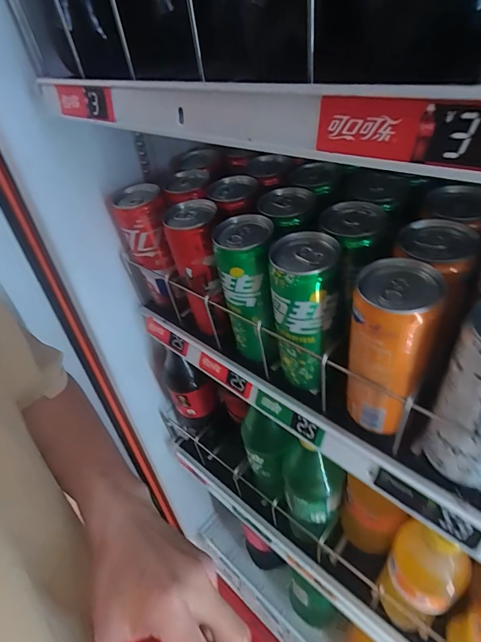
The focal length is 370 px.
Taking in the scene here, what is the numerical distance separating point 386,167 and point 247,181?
0.853 feet

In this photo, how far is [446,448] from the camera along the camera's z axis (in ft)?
0.86

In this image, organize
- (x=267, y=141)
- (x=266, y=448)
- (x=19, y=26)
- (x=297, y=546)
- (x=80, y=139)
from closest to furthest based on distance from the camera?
(x=267, y=141) < (x=19, y=26) < (x=80, y=139) < (x=266, y=448) < (x=297, y=546)

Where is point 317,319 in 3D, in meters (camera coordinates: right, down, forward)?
(0.060, -0.001, 0.287)

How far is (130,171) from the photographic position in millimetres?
422

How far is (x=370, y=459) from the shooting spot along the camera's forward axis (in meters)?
0.30

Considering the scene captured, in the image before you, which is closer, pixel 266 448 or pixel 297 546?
pixel 266 448

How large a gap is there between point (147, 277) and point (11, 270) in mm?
166

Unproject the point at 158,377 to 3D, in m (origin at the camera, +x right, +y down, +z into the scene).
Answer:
(-0.134, 0.091, 0.597)

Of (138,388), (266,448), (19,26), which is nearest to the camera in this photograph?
(19,26)

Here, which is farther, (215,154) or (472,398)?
(215,154)

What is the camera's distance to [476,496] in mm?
272

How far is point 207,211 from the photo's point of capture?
349 millimetres

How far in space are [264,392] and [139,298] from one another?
23.2 cm

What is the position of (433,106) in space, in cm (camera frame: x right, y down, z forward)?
(6.5, -7.2, 12.4)

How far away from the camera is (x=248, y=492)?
0.57 meters

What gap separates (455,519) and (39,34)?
1.636 ft

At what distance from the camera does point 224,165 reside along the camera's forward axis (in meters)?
0.45

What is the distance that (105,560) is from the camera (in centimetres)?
29.1

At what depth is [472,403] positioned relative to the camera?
0.22 m

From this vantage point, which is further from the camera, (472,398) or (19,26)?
(19,26)

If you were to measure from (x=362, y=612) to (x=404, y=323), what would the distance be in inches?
17.15

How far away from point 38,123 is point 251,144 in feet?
0.94
